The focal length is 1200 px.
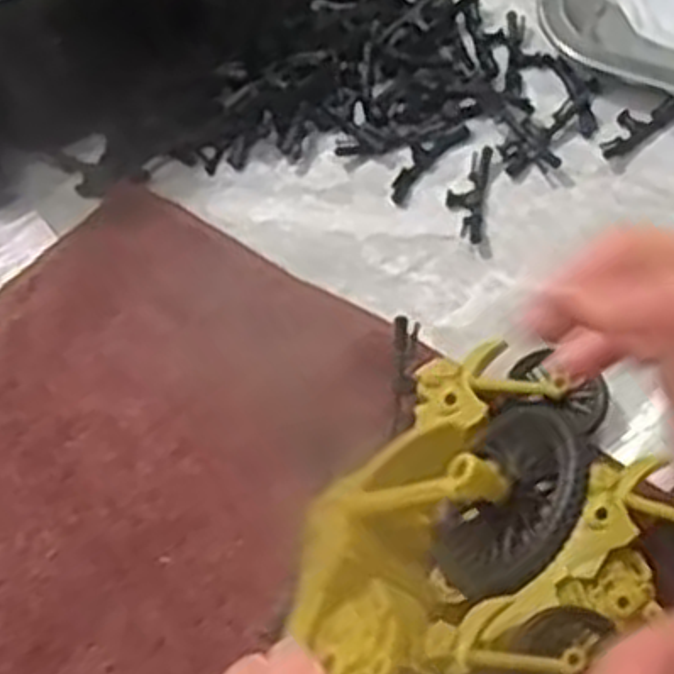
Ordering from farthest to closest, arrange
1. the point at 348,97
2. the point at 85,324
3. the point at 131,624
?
the point at 348,97
the point at 85,324
the point at 131,624

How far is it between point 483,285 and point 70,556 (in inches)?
7.47

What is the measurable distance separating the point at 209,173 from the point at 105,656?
0.21 meters

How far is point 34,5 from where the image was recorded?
1.744ft

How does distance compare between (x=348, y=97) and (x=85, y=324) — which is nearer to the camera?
(x=85, y=324)

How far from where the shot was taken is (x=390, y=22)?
1.791ft

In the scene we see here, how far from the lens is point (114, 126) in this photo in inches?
21.23

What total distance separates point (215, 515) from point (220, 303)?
0.289ft

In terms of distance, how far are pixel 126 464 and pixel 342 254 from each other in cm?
12.4

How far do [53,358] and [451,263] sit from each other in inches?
6.33

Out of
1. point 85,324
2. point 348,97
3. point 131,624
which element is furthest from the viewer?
point 348,97

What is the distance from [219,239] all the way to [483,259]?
10.9cm

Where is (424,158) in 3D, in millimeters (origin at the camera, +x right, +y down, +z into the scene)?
(38, -77, 520)

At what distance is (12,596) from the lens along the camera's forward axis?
16.96 inches

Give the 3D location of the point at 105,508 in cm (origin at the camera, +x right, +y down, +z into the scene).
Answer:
(-8.3, 6.3, 44.5)

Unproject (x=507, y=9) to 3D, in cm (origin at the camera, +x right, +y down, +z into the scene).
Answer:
(8.0, -15.3, 55.9)

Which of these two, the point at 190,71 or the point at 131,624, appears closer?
the point at 131,624

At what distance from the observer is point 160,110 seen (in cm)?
53.9

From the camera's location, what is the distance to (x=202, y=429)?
460mm

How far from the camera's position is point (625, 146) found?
0.51 metres

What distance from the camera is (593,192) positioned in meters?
0.50

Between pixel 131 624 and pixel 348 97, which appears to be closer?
pixel 131 624

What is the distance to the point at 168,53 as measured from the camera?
1.765ft
